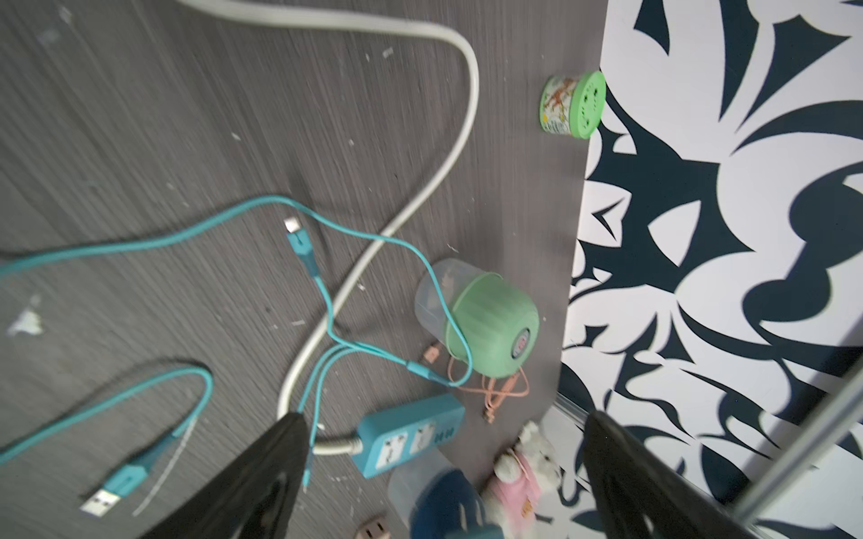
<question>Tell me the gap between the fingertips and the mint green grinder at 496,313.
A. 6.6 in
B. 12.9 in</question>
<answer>A</answer>
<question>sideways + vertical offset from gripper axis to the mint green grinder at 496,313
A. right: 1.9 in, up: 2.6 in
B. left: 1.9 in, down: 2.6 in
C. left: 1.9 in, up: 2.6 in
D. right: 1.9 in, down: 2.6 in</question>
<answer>D</answer>
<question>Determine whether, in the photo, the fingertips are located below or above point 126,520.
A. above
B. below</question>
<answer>A</answer>
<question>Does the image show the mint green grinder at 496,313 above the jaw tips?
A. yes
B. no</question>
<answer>A</answer>
